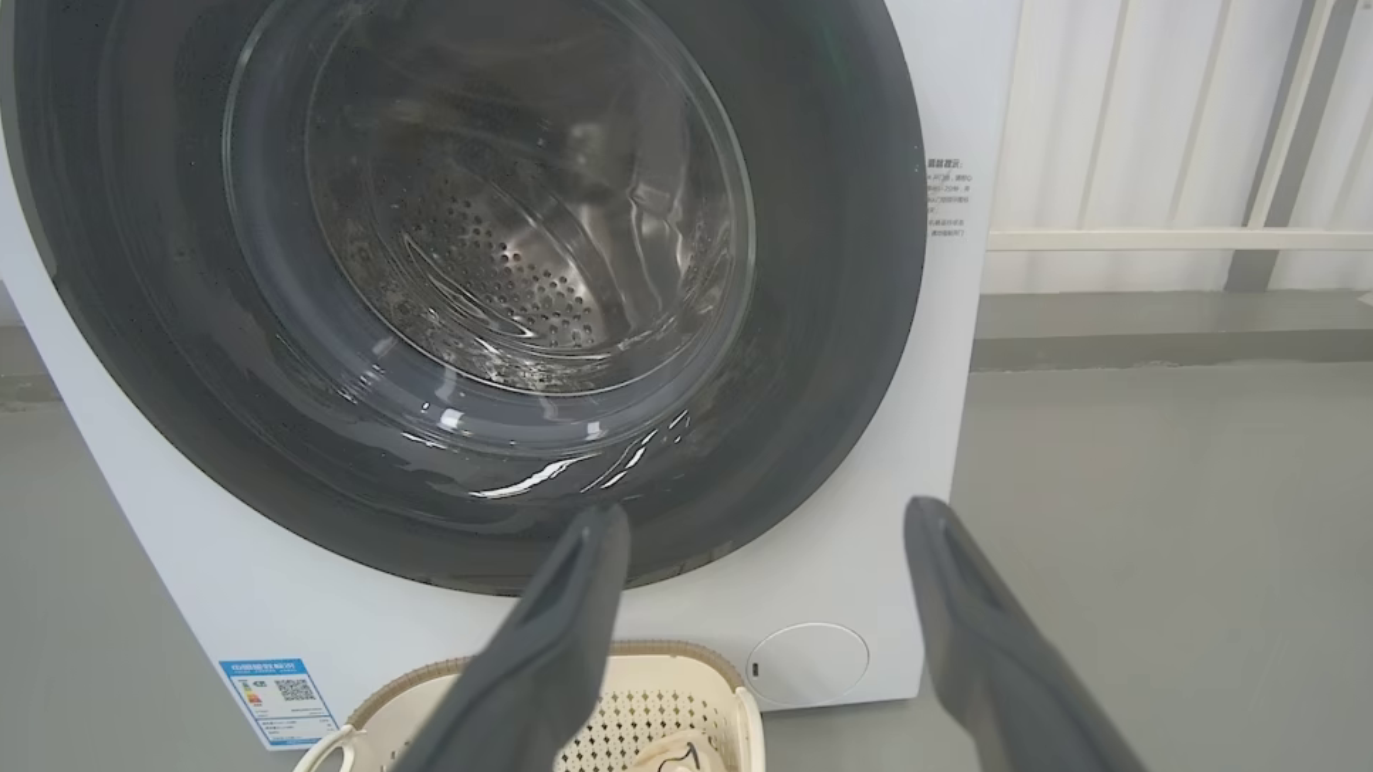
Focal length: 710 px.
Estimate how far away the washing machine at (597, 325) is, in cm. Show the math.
Physical size ≈ 55.5 cm
Endpoints: (27, 325), (971, 325)
Size in pixels = 971 − 27 = 944 px
Depth = focal length × physical size / size in pixels = 710 × 55.5 / 944 = 41.7 cm
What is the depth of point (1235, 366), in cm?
130.3
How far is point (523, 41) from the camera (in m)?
0.38
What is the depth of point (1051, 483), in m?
0.96
